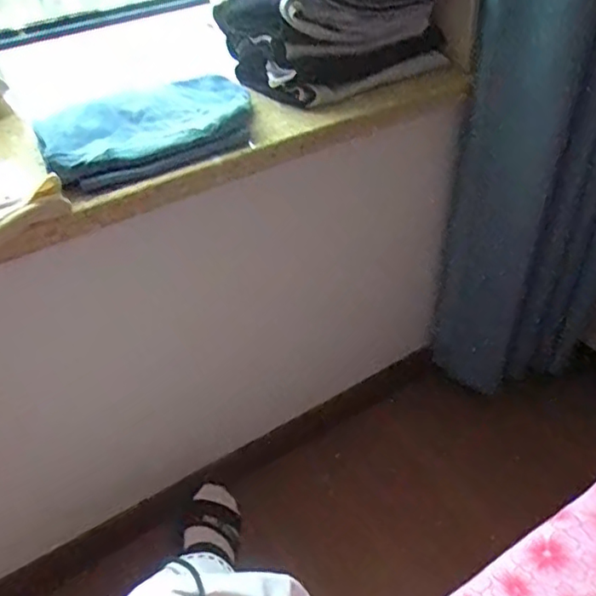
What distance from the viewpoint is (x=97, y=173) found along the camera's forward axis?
2.349 feet

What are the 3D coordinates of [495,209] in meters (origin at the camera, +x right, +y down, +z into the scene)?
(0.359, -0.162, 1.094)

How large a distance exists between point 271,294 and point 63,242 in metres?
0.418

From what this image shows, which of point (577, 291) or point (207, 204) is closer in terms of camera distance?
point (207, 204)

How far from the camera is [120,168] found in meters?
0.727

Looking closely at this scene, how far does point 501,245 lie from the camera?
1131 millimetres

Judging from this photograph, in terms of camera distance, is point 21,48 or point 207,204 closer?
point 207,204

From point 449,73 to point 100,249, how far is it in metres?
0.550

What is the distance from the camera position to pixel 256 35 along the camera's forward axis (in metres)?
0.853

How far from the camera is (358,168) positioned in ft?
3.091

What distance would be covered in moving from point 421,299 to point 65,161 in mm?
739

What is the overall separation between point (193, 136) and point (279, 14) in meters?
0.210

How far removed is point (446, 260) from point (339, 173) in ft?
1.130

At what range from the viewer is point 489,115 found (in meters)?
0.963

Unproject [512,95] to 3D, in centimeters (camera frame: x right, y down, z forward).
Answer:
(33.6, -31.6, 94.0)

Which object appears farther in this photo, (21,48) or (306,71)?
(21,48)

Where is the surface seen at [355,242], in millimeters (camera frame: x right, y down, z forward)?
(102, -99, 1066)

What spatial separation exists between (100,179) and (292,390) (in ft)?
2.099

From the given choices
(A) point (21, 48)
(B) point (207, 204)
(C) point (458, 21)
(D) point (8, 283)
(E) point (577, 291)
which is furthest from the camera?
(E) point (577, 291)

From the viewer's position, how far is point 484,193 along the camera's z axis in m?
1.066

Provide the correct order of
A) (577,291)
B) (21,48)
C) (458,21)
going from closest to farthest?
(458,21)
(21,48)
(577,291)

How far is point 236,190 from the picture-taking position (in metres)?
0.836

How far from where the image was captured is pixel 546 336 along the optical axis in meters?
1.227
